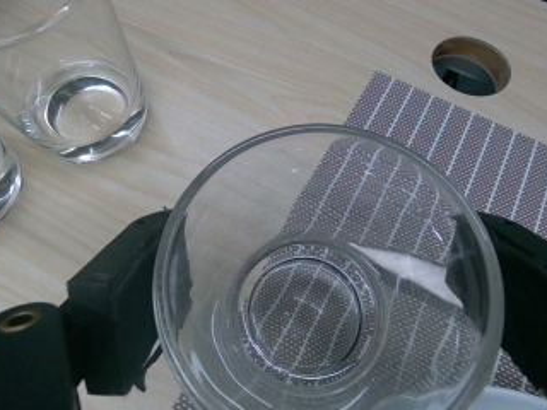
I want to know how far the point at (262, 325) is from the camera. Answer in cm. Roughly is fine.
16 cm
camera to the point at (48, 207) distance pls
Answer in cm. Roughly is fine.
19 cm
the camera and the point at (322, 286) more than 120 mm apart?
yes
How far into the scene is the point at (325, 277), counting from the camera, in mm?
163 mm
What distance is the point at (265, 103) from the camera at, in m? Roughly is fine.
0.22 m
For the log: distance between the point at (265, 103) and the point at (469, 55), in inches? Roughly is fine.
5 in
